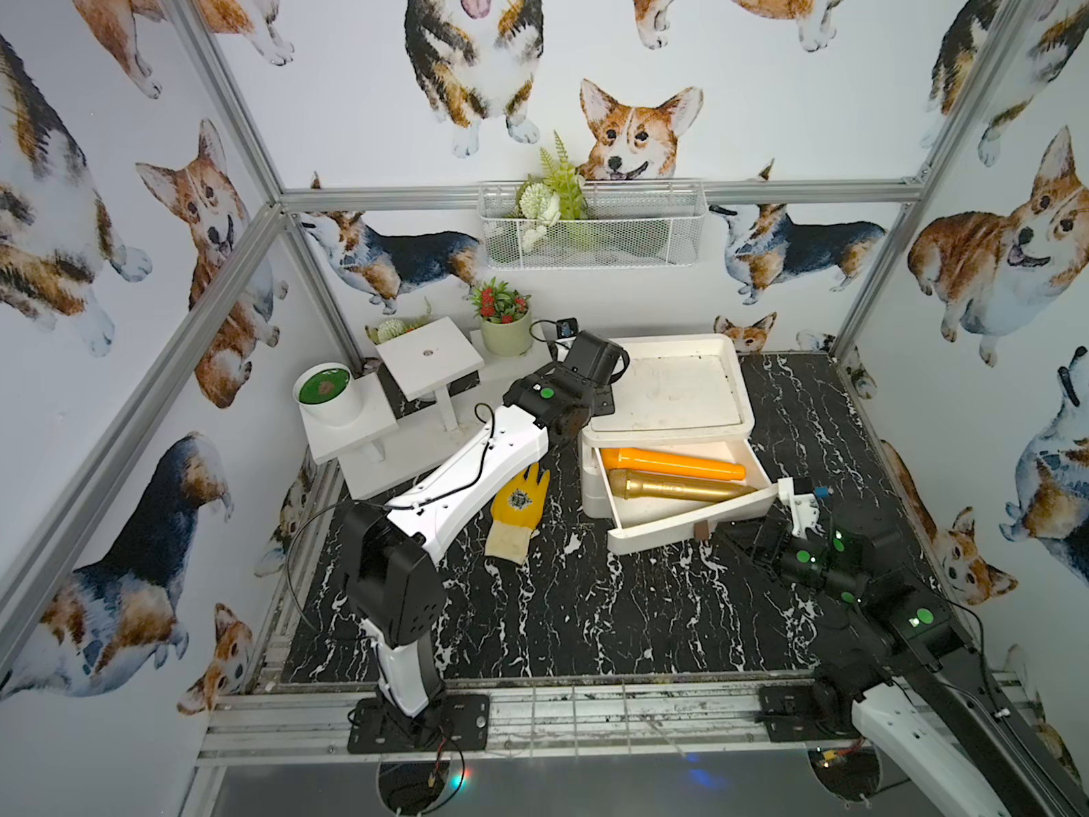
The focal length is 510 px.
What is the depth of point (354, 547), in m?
0.47
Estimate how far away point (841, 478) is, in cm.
102.2
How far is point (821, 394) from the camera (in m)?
1.17
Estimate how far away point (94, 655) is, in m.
0.58
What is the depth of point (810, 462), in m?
1.05
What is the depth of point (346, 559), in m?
0.48
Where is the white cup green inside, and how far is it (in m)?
(329, 391), 0.869 m
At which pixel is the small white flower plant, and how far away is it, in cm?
(388, 329), 106.9 cm
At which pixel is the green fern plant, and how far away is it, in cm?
(559, 193), 82.4 cm
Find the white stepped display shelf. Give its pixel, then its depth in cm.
(368, 450), 100.5 cm
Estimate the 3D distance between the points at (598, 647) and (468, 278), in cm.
77.3
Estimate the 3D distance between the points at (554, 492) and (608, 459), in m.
0.24
